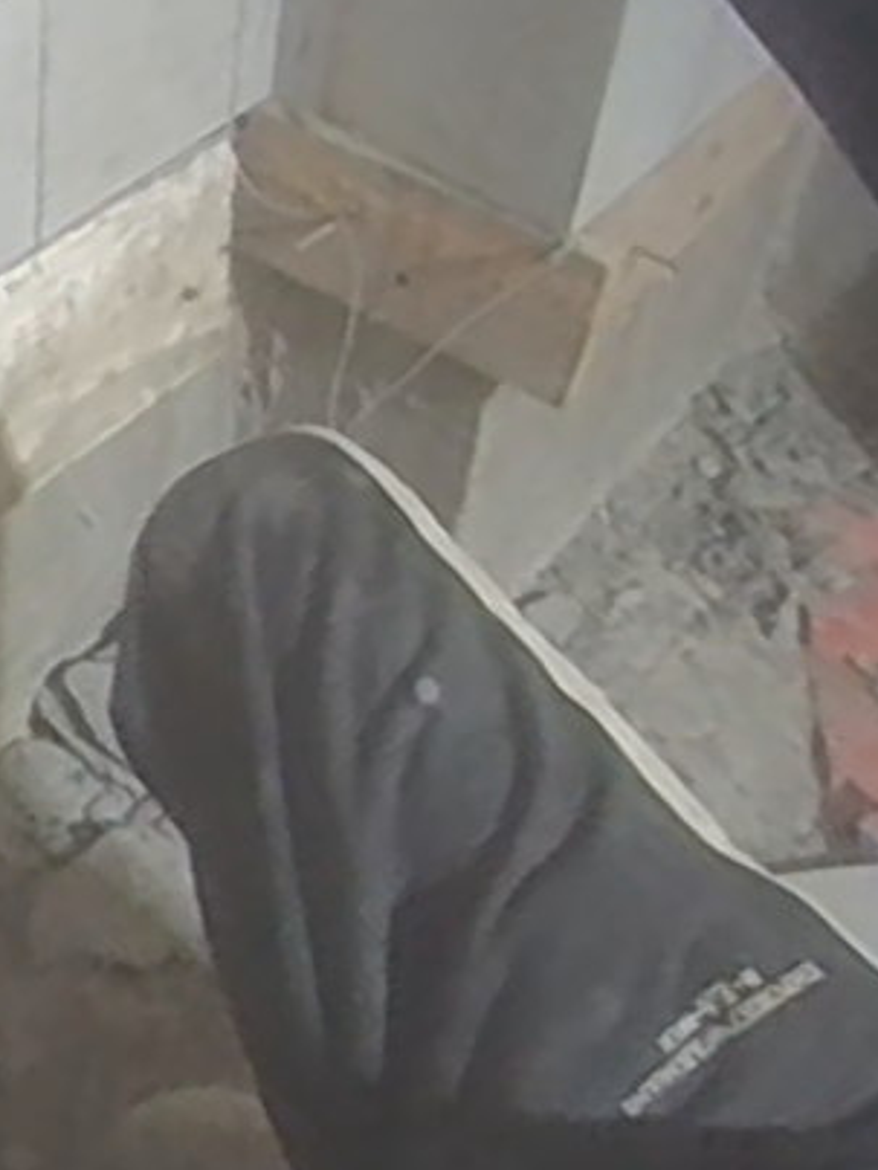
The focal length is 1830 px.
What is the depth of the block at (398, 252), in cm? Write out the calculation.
Endpoints: (236, 163), (589, 337)
Actual size ≈ 19.8 cm
Size in the image = sqrt((589 - 236)^2 + (337 - 163)^2) = 394 px
Depth = focal length * actual size / size in the image = 1830 * 19.8 / 394 = 92.0 cm
